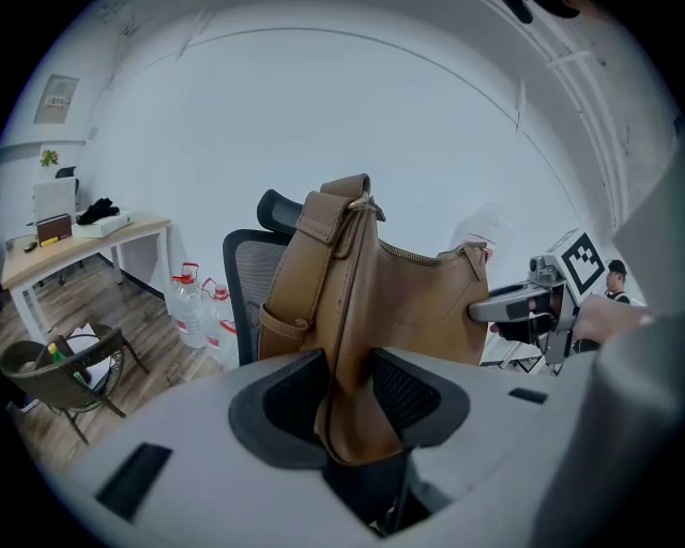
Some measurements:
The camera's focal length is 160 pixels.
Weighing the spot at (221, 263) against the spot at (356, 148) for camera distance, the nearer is the spot at (356, 148).
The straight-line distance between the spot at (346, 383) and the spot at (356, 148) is 34.2 inches.
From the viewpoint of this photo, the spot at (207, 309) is 26.3 inches away.
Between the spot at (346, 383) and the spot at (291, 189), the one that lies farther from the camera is the spot at (291, 189).
